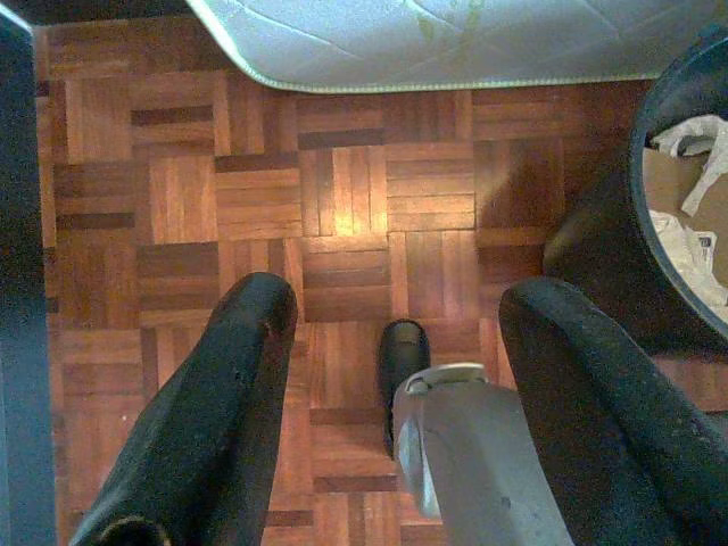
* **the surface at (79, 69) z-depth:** 67.3 cm
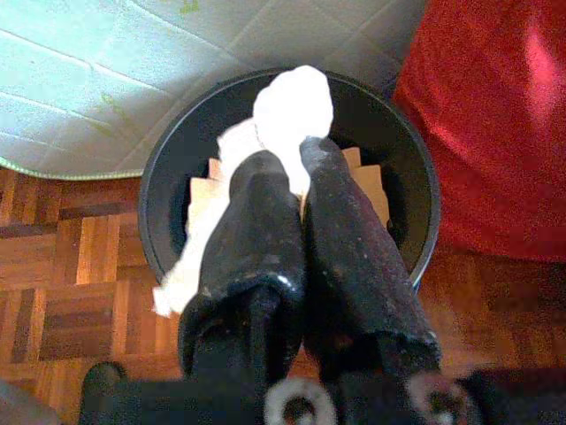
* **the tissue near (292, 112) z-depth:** 9.2 cm
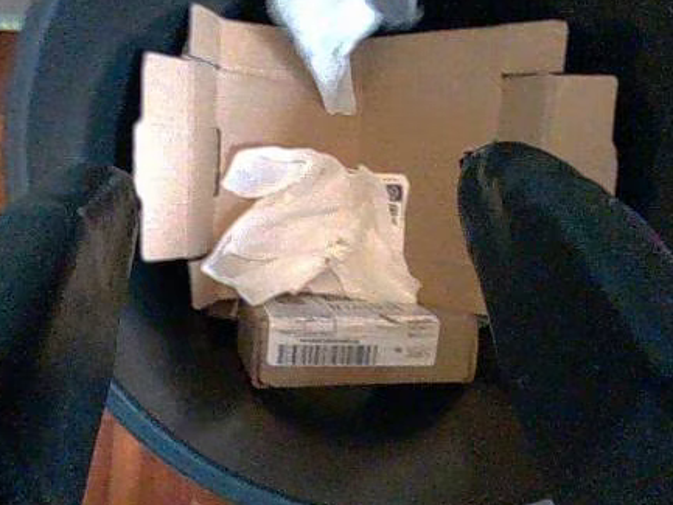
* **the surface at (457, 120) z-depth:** 35.0 cm
